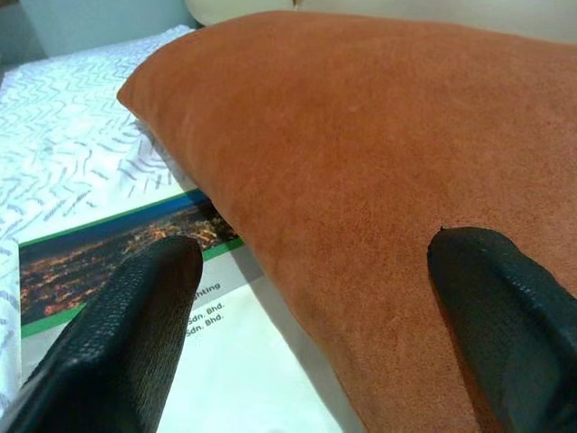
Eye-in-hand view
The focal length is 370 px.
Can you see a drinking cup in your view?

No, there's no cup in view.

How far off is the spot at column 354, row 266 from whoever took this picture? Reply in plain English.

The distance between the lens and the spot at column 354, row 266 is 12.0 centimeters.

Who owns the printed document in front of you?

I can't tell from the photo.

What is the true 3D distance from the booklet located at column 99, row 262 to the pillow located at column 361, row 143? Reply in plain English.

The estimated distance from the pillow located at column 361, row 143 to the booklet located at column 99, row 262 is 22.1 centimeters.

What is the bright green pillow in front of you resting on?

The pillow is rusty orange-brown rather than green, and it rests partly on a printed document.

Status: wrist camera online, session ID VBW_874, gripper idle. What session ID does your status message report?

VBW_874

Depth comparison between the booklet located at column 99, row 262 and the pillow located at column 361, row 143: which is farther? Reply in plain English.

Ranking the booklet located at column 99, row 262 and the pillow located at column 361, row 143 by depth, the farther comes out as the booklet.

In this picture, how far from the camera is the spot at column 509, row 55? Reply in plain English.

Seen from the camera, the spot at column 509, row 55 lies at a depth of 15.9 centimeters.

